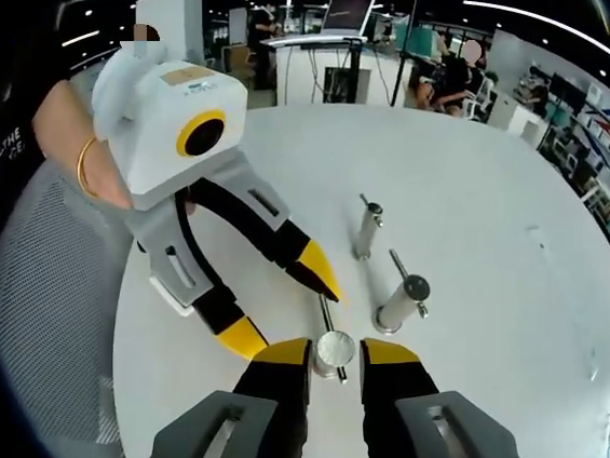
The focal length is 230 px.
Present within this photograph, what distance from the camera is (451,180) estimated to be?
1.004ft

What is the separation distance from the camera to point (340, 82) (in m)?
2.042

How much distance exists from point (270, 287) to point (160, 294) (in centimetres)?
11.5

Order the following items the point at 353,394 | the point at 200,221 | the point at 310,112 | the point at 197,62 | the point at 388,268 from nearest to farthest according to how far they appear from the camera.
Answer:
the point at 353,394, the point at 388,268, the point at 200,221, the point at 310,112, the point at 197,62

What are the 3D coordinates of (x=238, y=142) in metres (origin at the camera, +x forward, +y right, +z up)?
(0.129, -0.041, 0.053)

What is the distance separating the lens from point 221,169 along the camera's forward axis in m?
0.141

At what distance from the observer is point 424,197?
277mm

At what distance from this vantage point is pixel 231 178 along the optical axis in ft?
0.474

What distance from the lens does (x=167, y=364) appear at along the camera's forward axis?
14.5cm

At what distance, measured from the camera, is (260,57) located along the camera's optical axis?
2.763 m

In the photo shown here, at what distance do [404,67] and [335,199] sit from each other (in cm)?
200.1

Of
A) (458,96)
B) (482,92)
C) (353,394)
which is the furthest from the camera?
(482,92)

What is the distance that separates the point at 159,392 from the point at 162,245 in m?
0.138

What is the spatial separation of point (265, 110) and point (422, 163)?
1.164ft

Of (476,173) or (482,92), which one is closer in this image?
(476,173)

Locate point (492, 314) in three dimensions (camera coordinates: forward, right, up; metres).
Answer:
(0.164, 0.191, -0.087)

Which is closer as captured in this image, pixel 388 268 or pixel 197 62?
pixel 388 268

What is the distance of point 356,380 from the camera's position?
142mm

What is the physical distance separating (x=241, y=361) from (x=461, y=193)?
353 mm

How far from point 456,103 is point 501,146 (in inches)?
65.96

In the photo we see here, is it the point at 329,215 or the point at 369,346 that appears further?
the point at 329,215

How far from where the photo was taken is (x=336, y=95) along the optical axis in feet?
7.110

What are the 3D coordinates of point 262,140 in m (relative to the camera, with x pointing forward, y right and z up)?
(0.368, -0.074, 0.150)
